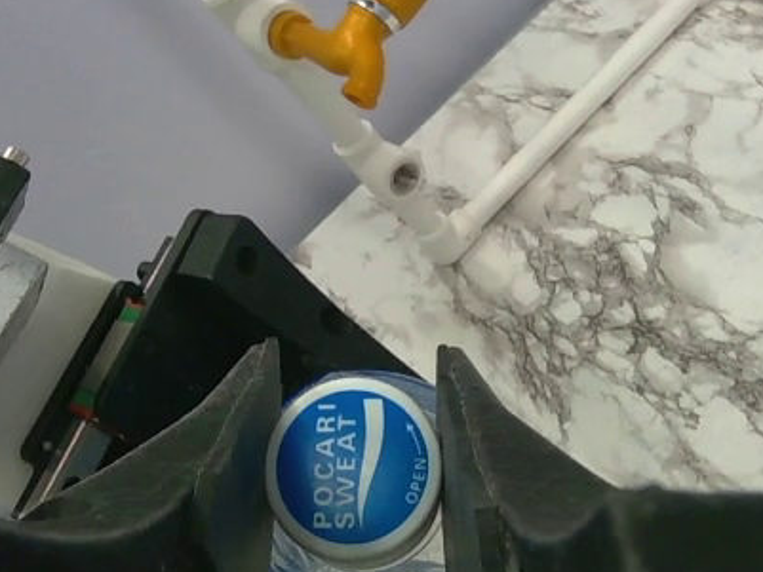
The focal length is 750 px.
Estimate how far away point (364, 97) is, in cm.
38.3
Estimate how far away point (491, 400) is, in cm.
11.1
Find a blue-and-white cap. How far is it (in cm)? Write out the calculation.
Position in the image: (354, 453)
Edge pixels: (353, 375), (353, 569)
Apparent span = 569 − 375 = 194 px
Real span ≈ 3.1 cm
Distance = focal length × real span ÷ apparent span = 750 × 3.1 ÷ 194 = 12.0 cm
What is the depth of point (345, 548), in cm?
11.9
